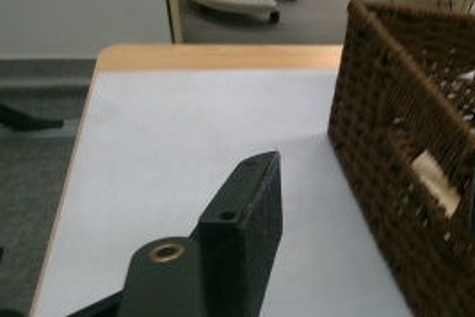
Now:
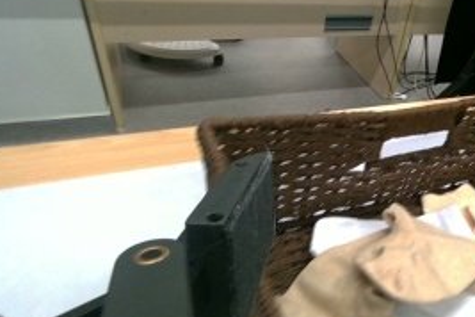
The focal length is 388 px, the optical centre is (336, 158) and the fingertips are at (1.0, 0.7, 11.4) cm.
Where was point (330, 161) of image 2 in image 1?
[446, 62]
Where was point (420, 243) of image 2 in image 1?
out of view
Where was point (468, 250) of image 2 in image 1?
out of view
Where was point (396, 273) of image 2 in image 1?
out of view
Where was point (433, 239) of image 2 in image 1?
out of view
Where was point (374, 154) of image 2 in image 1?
out of view
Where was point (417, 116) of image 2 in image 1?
out of view
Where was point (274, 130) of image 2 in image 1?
[408, 20]
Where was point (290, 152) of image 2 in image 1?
[416, 46]
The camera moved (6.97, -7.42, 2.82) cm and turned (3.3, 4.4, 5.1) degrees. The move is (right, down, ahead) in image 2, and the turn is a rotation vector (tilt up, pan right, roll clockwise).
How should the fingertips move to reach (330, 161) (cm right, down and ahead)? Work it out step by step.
Same point in image 1: (446, 62)
Lens distortion: small
With the camera's turn undone = (446, 62) rotated by (-3.3, -4.4, -5.1) degrees = (406, 79)
Parallax in y = 79 - 161 = -82 px
Pixels from centre = 79 - 158 = -79 px
Depth = (focal length * move down - pixels from centre * move ahead) / parallax = (388 * (-7.42) - (-79) * 2.82) / (-82) = (-2878.96 - (-222.78)) / (-82) = -2656.18 / (-82) = 32.4 cm
Right of the camera = (x - centre x) * depth / focal length = (330 - 336) * 32.4 / 388 = -0.5 cm
Down from the camera = (y - centre y) * depth / focal length = (161 - 158) * 32.4 / 388 = 0.3 cm
Offset = (right, down, depth) - fingertips = (-0.5, 0.3, 32.4) - (1.0, 0.7, 11.4) = (-1.5, -0.4, 21.0) cm
Would the fingertips close on that exact spot? no
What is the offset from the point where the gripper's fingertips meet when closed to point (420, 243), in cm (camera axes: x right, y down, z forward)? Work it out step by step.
Same point in image 1: out of view, so can't triangulate
Depth by eye ~ 28.3 cm
Right of the camera = (x - centre x) * depth / focal length = (420 - 336) * 28.3 / 388 = 6.1 cm
Down from the camera = (y - centre y) * depth / focal length = (243 - 158) * 28.3 / 388 = 6.2 cm
Offset = (right, down, depth) - fingertips = (6.1, 6.2, 28.3) - (1.0, 0.7, 11.4) = (5.1, 5.5, 16.9) cm
Would the fingertips close on that exact spot? no
